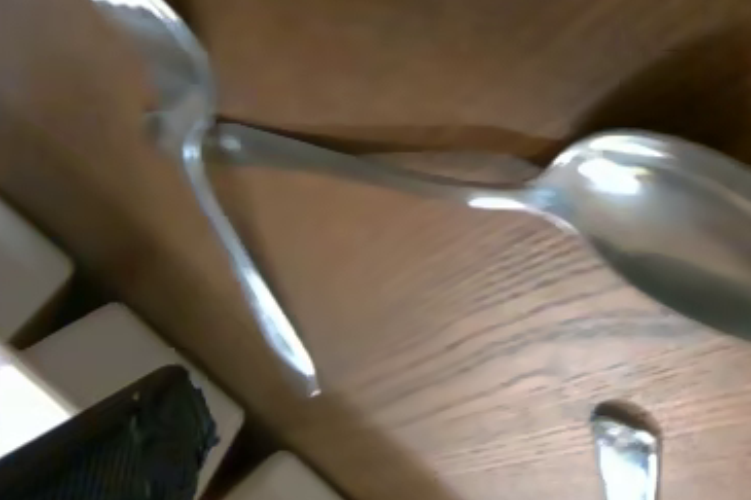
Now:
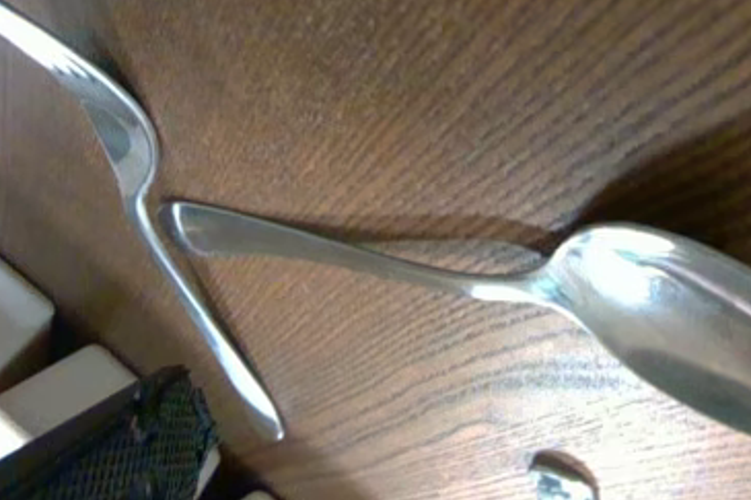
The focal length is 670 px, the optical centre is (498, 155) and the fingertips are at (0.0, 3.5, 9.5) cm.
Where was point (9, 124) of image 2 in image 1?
[39, 69]
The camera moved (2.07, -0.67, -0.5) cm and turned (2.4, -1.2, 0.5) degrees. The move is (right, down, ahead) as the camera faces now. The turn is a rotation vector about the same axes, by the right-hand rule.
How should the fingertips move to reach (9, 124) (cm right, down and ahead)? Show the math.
In image 1: (39, 69)
Lens distortion: small
Without the rotation = (39, 69) rotated by (-2.4, 1.2, -0.5) degrees = (61, 102)
Parallax in x = 61 - 9 = 52 px
Pixels from centre = 61 - 498 = -437 px
Depth = (focal length * move right - pixels from centre * move ahead) / parallax = (670 * 2.07 - (-437) * (-0.5)) / 52 = (1386.9 - 218.5) / 52 = 1168.4 / 52 = 22.5 cm
Right of the camera: about -16.6 cm
Down from the camera: about -1.1 cm
From the fingertips = (right, down, depth) - fingertips = (-16.6, -1.1, 22.5) - (0.0, 3.5, 9.5) = (-16.6, -4.6, 13.0) cm
If I closed now, would that point be between the fingertips? no
